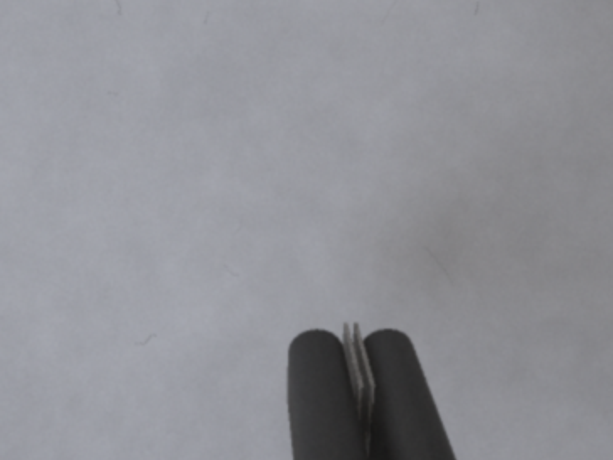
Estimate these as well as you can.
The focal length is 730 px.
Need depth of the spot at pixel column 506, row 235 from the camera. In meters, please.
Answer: 0.180 meters
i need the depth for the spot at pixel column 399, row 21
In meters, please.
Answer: 0.178 meters
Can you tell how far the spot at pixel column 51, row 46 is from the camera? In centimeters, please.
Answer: 16.1 centimeters
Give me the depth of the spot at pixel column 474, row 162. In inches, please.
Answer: 7.1 inches
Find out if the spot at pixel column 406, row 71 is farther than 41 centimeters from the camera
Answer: no
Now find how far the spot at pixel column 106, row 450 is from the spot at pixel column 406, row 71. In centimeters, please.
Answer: 11.1 centimeters
